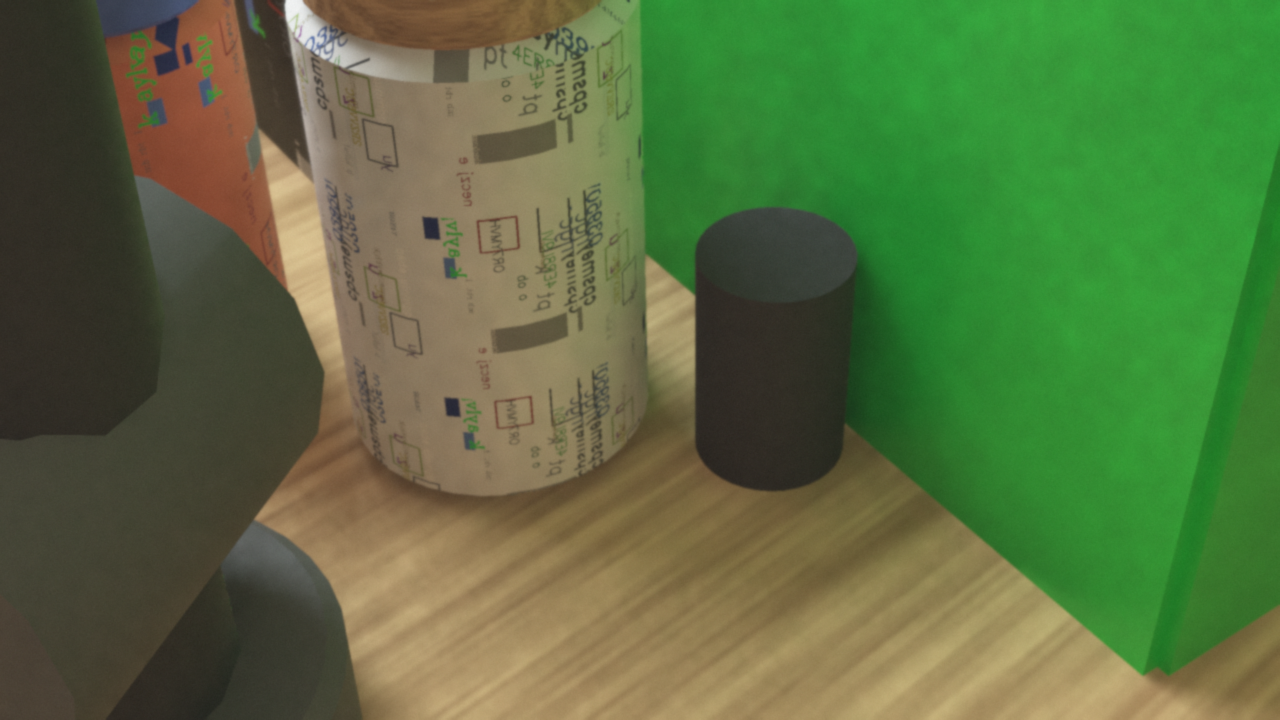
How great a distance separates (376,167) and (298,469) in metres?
0.112

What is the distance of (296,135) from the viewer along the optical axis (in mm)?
568

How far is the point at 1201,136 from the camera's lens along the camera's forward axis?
1.073 feet

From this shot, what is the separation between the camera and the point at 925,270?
418mm

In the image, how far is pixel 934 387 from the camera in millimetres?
434

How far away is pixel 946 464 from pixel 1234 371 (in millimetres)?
105

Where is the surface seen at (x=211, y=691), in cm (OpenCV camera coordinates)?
(-8.9, 6.9, 35.7)

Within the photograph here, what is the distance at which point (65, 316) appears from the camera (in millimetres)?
283

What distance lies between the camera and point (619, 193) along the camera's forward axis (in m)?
0.413

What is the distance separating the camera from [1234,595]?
1.323 feet

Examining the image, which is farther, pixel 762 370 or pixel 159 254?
pixel 762 370

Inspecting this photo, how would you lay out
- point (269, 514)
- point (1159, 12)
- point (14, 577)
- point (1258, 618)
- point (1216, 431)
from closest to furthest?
point (14, 577) < point (1159, 12) < point (1216, 431) < point (1258, 618) < point (269, 514)

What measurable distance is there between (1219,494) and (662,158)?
7.95 inches

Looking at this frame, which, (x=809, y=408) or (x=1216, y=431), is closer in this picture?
(x=1216, y=431)

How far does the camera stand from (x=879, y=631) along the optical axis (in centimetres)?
41.9

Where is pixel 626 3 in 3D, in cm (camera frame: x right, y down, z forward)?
(-0.3, -8.1, 39.3)

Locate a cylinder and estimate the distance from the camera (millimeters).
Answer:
[772,346], 425 millimeters

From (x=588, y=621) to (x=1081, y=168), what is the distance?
16.1 centimetres
